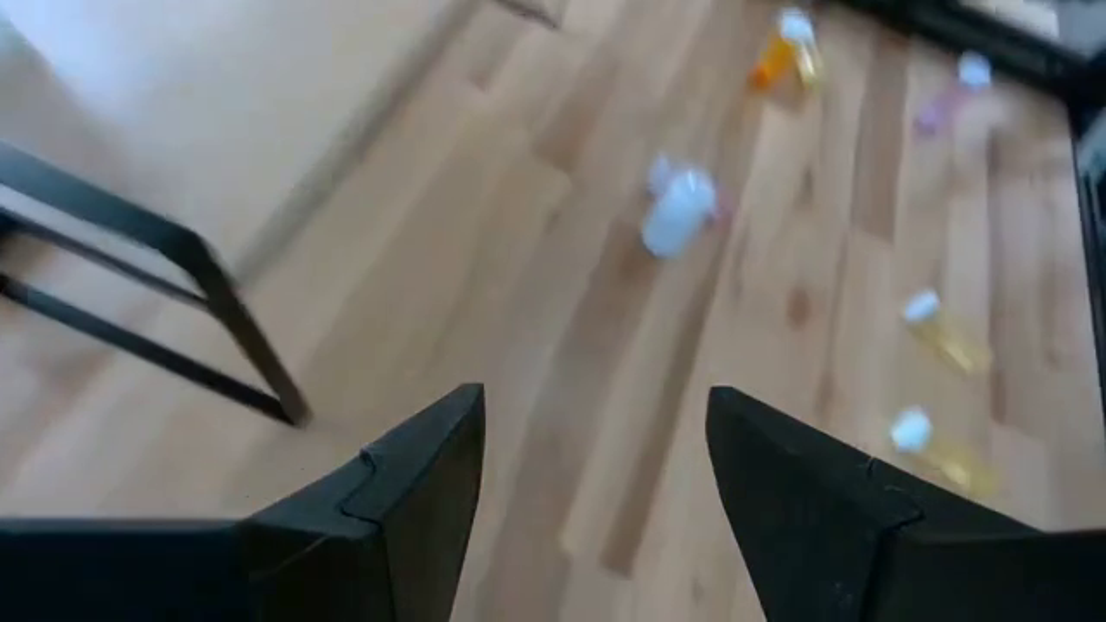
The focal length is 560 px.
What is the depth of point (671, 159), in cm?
45.1
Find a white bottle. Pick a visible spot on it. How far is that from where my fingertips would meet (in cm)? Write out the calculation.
Where the fingertips would meet: pixel (608, 413), depth ≈ 11.0 cm
White bottle: pixel (685, 206), depth ≈ 36.2 cm
Forward = object depth − fingertip depth = 36.2 − 11.0 = 25.2 cm
Right of the fingertips ≈ 7.3 cm
Down from the fingertips ≈ -9.0 cm
Distance = √(forward² + right² + down²) = √(25.2² + 7.3² + (-9.0)²) = 27.7 cm
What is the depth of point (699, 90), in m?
0.494
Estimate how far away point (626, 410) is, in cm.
35.1
